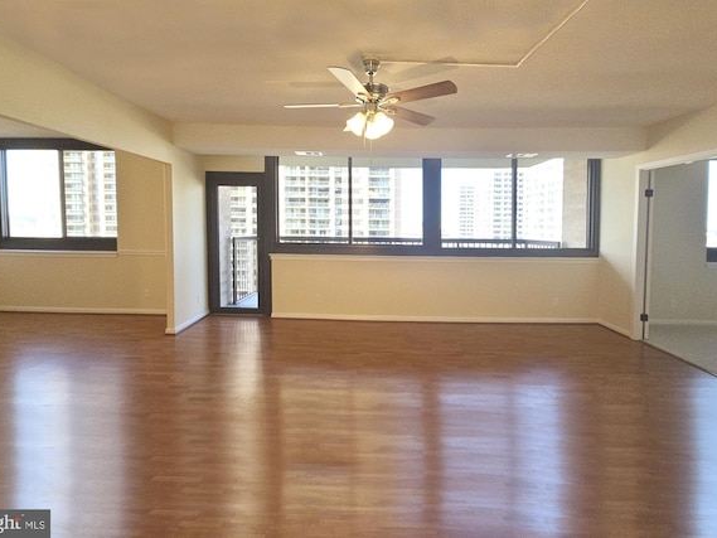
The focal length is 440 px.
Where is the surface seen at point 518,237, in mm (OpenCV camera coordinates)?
(2438, -480, 6705)

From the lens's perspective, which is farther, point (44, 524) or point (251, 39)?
point (251, 39)

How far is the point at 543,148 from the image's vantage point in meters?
5.50

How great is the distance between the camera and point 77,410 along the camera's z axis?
3485 millimetres

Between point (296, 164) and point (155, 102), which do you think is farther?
point (296, 164)

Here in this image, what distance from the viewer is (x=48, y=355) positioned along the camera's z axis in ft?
16.0

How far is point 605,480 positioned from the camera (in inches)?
98.8

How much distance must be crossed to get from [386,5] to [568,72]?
182 centimetres

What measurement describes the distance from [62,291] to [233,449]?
18.8 feet

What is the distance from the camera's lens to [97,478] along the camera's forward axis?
2.57 m

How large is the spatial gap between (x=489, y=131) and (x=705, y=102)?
2.15 metres

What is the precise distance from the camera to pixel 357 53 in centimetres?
310

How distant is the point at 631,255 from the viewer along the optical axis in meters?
5.59

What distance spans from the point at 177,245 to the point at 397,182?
3257mm

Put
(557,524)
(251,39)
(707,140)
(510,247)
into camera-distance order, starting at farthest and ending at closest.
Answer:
(510,247) > (707,140) > (251,39) > (557,524)

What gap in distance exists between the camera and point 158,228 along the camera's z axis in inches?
271

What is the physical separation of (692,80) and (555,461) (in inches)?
128

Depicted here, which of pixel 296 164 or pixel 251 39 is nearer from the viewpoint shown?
pixel 251 39

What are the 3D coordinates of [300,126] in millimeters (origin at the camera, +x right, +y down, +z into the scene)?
(-720, -1774, 5538)

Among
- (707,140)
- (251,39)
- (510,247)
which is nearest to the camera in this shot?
(251,39)

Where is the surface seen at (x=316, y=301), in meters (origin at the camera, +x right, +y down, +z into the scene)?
(-0.63, 0.50, 6.79)

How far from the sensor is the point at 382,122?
316 centimetres

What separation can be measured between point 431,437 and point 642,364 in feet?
9.64
